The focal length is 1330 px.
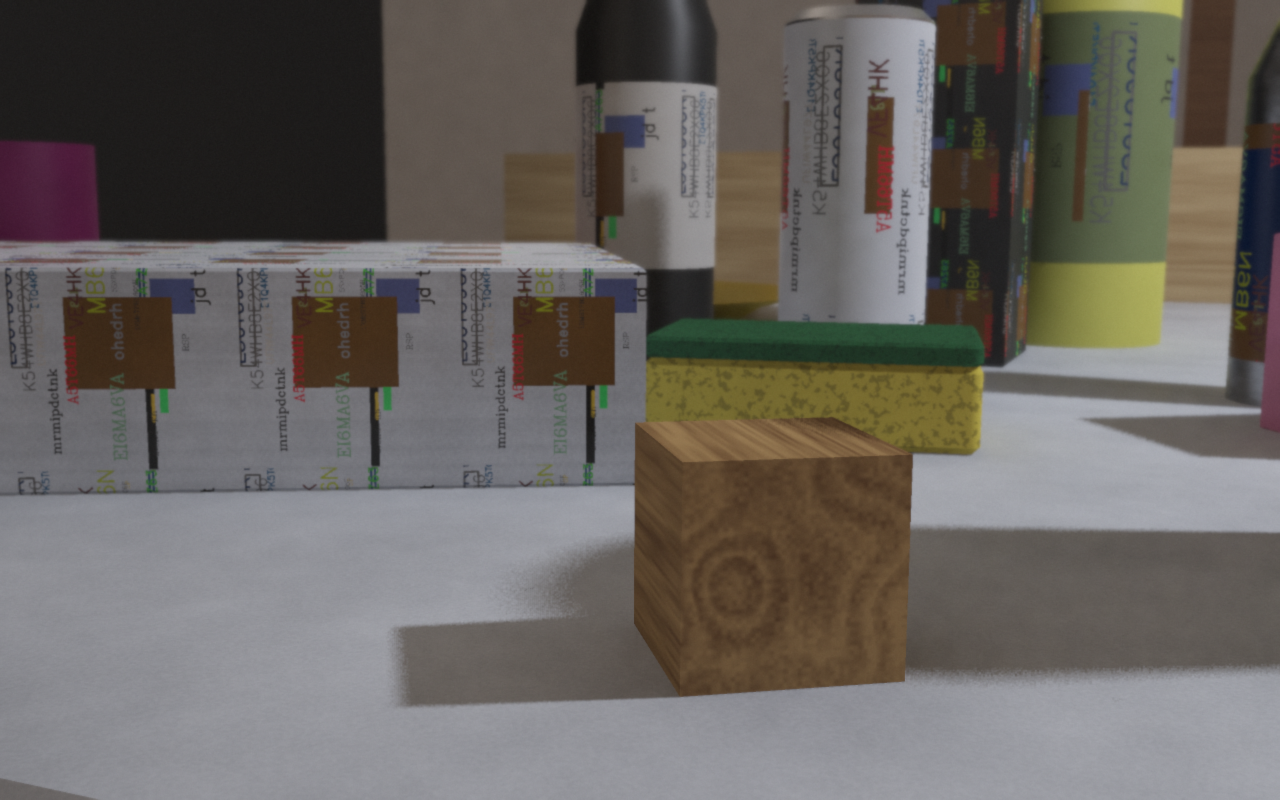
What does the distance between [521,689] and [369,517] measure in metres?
0.109

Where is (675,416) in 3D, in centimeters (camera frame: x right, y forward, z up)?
(1.0, 37.3, -0.5)

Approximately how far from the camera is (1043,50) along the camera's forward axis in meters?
0.619

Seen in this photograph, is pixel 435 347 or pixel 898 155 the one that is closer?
pixel 435 347

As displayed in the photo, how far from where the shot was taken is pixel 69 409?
30.1 centimetres

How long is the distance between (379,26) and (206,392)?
915 mm

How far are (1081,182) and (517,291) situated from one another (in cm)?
39.6

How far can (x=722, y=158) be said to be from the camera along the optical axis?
103.9 cm

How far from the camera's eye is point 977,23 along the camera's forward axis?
1.764 feet

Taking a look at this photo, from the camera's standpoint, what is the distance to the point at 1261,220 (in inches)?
17.49

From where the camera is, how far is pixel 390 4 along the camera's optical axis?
3.886 m

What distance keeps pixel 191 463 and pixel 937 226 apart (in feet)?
1.143

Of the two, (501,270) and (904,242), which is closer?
(501,270)

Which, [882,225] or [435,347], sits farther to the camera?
[882,225]

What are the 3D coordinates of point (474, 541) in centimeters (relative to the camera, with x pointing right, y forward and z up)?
(-3.3, 26.5, -2.8)

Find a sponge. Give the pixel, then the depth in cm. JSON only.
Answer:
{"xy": [824, 377], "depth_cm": 36.3}

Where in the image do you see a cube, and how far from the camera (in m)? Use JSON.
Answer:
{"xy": [771, 553], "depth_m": 0.182}

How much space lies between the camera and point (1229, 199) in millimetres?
911

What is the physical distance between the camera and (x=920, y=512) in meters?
0.292
